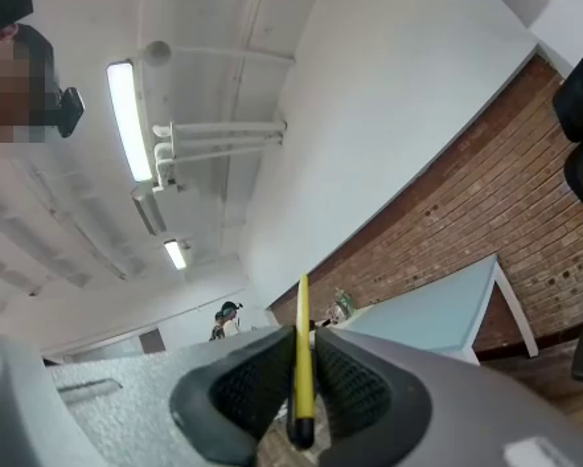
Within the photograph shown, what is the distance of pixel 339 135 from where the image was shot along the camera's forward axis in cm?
146.4

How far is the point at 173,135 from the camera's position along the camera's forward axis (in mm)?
1493

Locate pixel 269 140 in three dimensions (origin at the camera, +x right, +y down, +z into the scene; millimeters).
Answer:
(-252, -1006, 2075)

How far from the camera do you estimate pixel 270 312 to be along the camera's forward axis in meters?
4.745

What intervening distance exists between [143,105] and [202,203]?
1.748 m

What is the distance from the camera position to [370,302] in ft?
6.065

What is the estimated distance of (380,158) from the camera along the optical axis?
1231 millimetres

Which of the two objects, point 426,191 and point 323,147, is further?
point 323,147

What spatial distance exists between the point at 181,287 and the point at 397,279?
4742 millimetres

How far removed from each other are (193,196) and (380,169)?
2.039 meters

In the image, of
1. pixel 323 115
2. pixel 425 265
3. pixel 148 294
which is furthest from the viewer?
pixel 148 294

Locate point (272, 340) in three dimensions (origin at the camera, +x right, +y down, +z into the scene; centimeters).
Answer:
(-0.9, 5.2, 9.0)

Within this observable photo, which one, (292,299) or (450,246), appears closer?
(450,246)

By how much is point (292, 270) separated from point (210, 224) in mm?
1878

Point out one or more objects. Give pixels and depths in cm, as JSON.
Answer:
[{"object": "utility knife", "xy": [303, 347], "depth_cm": 10.3}]

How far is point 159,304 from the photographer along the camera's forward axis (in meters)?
4.189

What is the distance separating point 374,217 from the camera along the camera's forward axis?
1564mm

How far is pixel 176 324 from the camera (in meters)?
4.112
